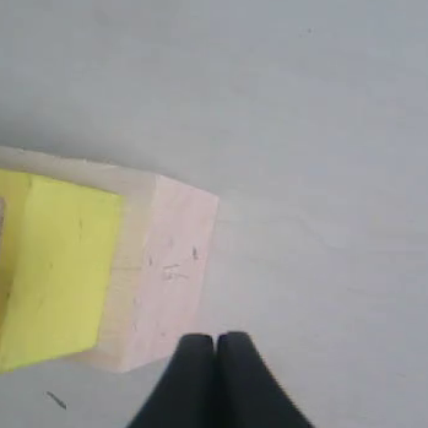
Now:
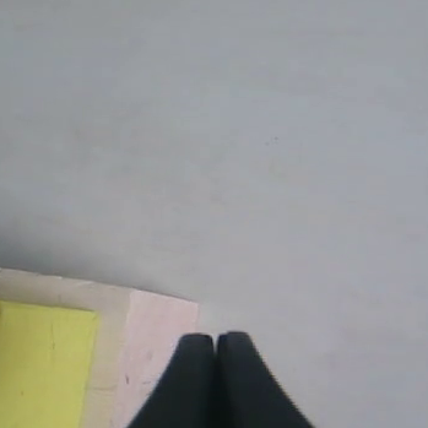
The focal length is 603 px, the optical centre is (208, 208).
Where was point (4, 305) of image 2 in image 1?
[34, 179]
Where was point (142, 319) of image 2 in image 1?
[167, 205]
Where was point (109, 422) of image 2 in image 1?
[132, 301]
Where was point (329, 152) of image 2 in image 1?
[365, 45]
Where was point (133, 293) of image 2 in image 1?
[158, 180]
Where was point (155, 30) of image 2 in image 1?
out of view
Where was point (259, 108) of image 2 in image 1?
out of view
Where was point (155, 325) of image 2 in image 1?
[178, 213]
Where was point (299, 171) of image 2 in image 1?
[332, 64]
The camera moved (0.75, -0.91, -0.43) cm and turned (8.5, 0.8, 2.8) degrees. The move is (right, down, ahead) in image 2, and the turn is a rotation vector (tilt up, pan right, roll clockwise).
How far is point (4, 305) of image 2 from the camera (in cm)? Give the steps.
Same point in image 1: (34, 179)
Lens distortion: small
Corrected for the turn = (34, 179) rotated by (-8.5, -0.8, -2.8) degrees = (25, 278)
Shift in y = 278 - 305 = -27 px
Pixels from centre = 278 - 208 = 70 px
Depth = (focal length * move down - pixels from centre * move ahead) / shift = (603 * (-0.91) - 70 * (-0.43)) / (-27) = (-548.73 - (-30.1)) / (-27) = -518.63 / (-27) = 19.2 cm
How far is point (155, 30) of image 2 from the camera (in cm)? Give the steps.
Same point in image 1: out of view, so can't triangulate
Estimated depth: about 34.8 cm
